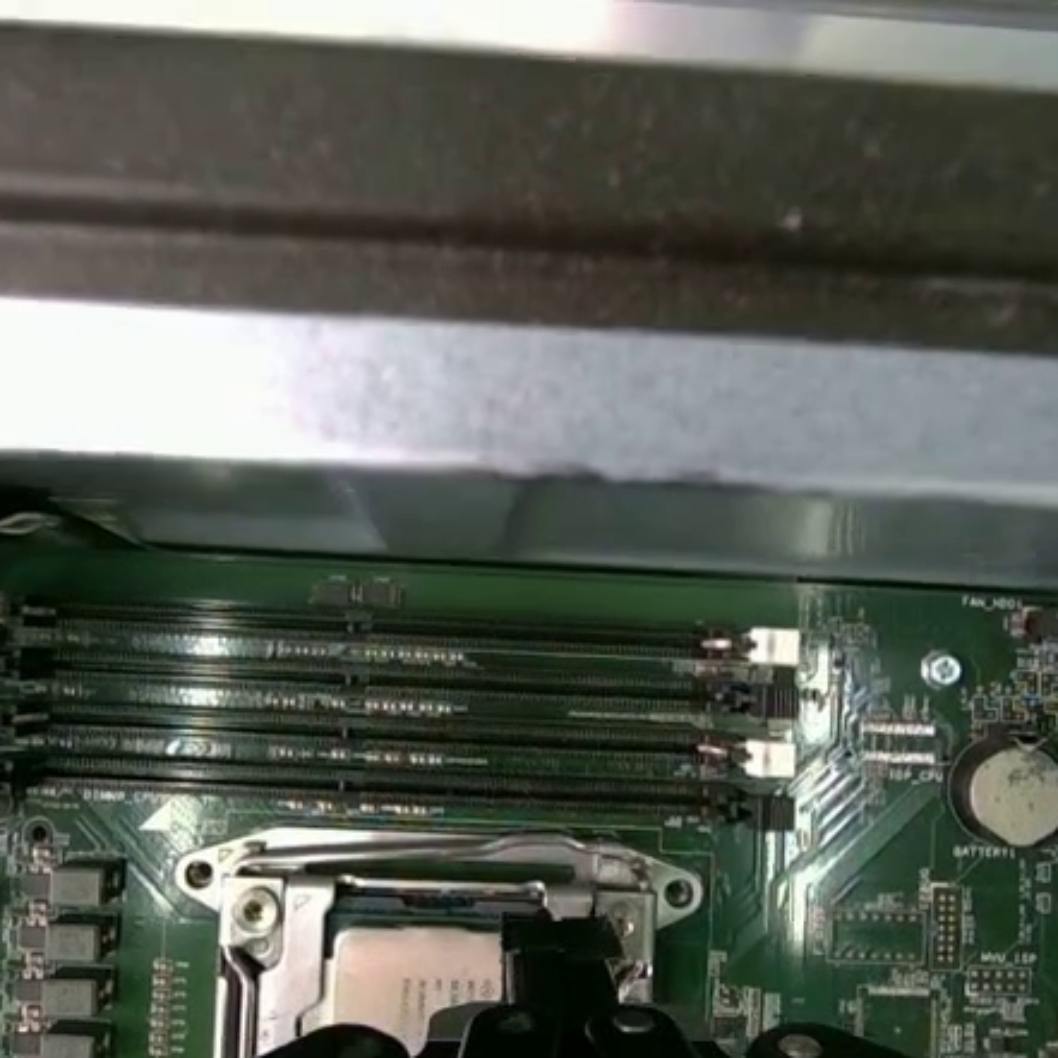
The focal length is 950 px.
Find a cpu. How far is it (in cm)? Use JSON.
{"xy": [416, 972], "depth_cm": 17.8}
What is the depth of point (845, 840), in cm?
19.0
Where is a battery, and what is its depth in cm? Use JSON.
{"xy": [1006, 788], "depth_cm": 18.6}
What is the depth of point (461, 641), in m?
0.188
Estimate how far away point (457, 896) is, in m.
0.183
